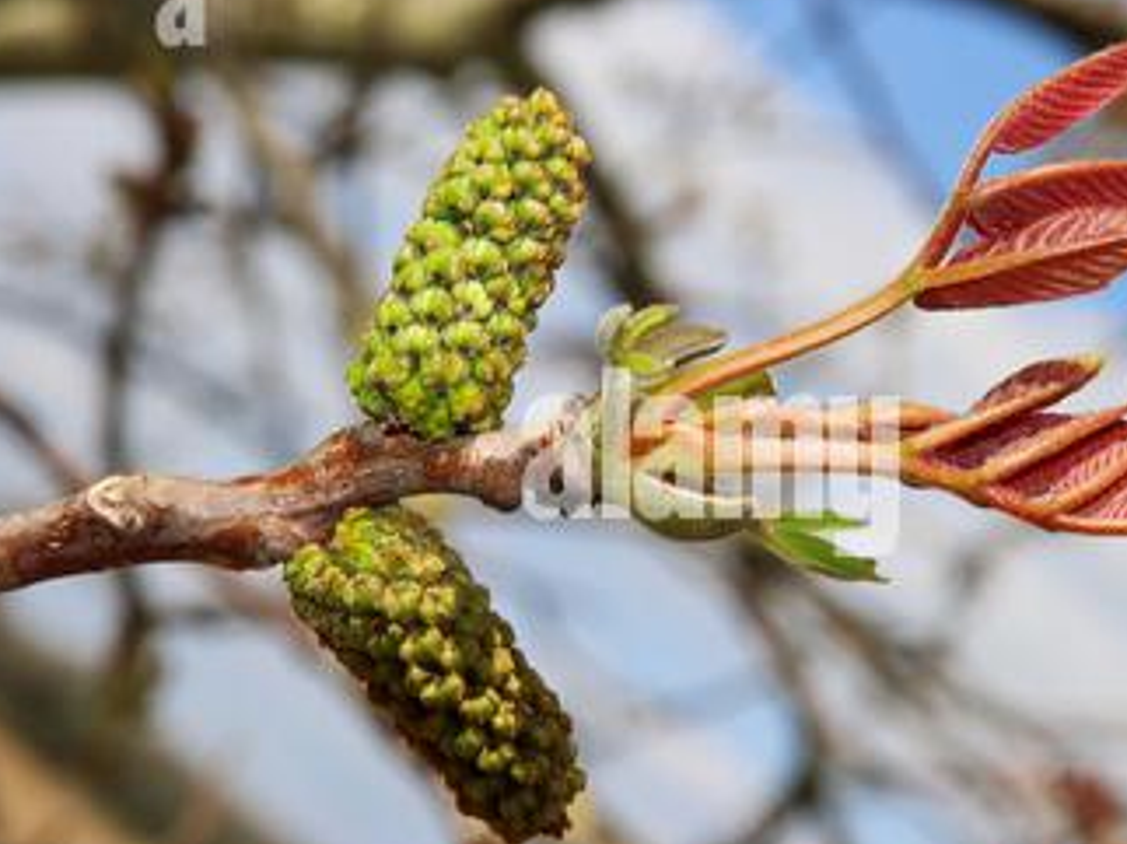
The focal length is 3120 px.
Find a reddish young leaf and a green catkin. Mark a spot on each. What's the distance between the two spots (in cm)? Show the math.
Reddish young leaf: at (1044, 124), depth: about 27.7 cm
Green catkin: at (474, 274), depth: about 27.7 cm
Offset in the image plane: about 5.2 cm
Depth offset = 27.7 - 27.7 = 0.0 cm
Total distance = sqrt(offset in the image plane^2 + depth offset^2) = sqrt(5.2^2 + 0.0^2) = 5.2 cm
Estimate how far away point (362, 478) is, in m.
0.279
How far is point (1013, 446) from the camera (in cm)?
27.3
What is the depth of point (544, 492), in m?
0.275
